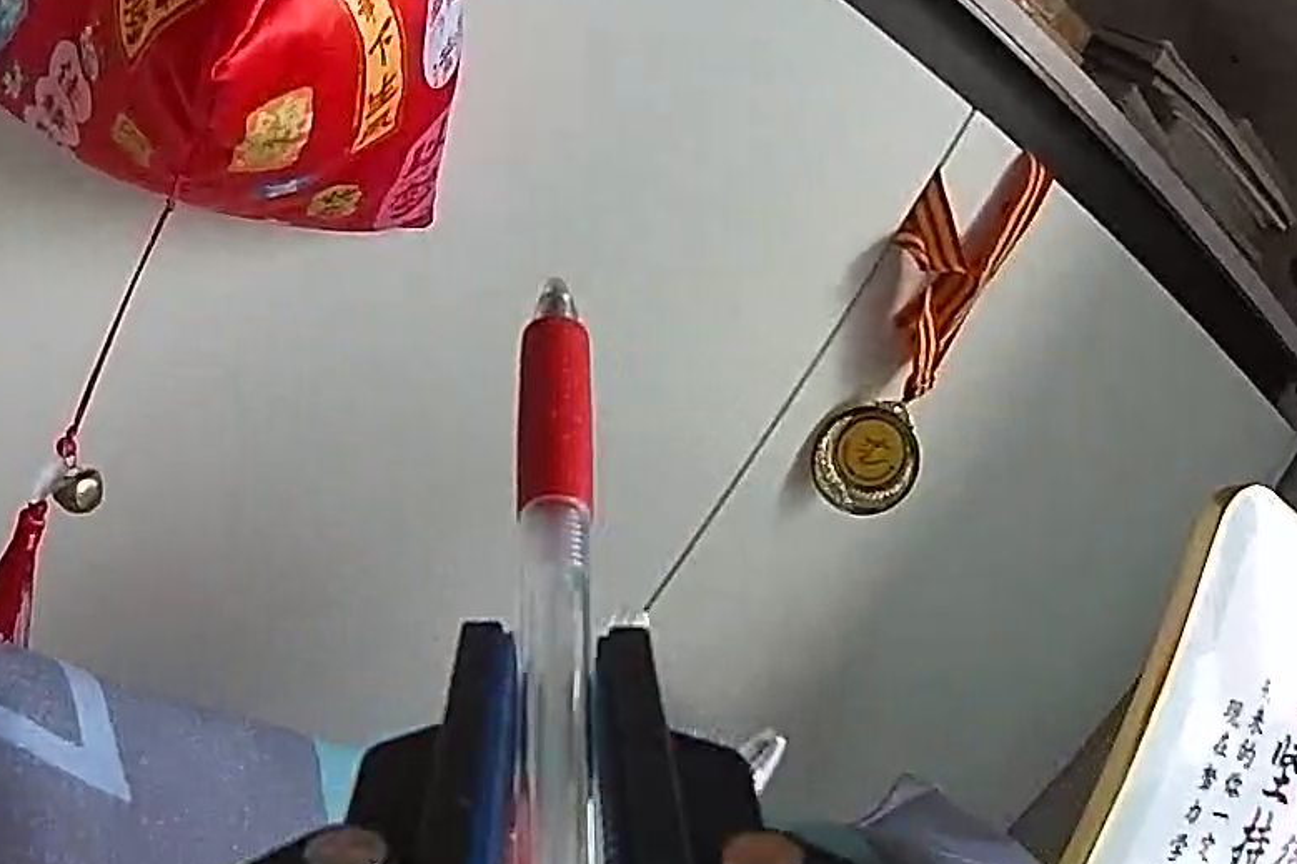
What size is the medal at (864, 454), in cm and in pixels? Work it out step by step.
Actual span ≈ 6.6 cm
Edges: (864, 402), (864, 515)
Span in pixels = 515 - 402 = 113 px
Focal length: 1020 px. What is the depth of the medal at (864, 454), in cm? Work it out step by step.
Depth = focal length * actual span / span in pixels = 1020 * 6.6 / 113 = 59.6 cm
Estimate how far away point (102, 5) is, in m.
0.266
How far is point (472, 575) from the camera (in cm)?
53.8
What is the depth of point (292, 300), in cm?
44.3
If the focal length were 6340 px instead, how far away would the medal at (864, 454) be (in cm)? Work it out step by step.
Depth = focal length * actual span / span in pixels = 6340 * 6.6 / 113 = 370.3 cm
